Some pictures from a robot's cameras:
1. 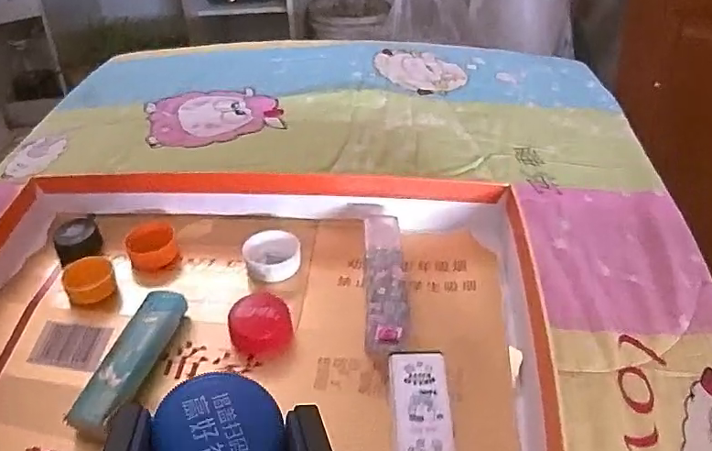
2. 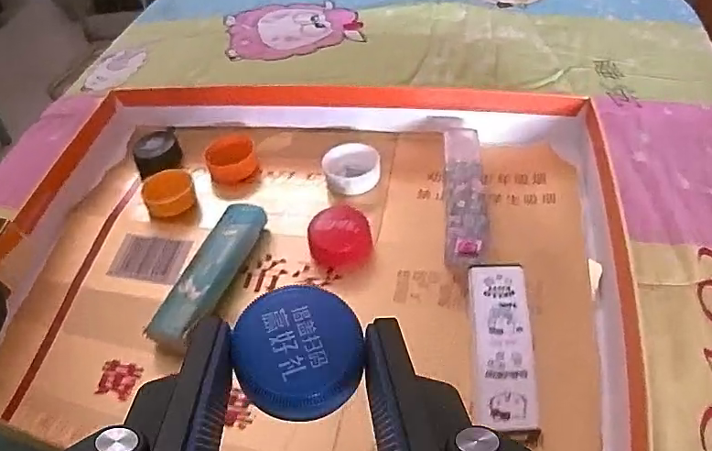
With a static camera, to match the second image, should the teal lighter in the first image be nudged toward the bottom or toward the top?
toward the top
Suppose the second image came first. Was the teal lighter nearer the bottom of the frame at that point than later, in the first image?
no
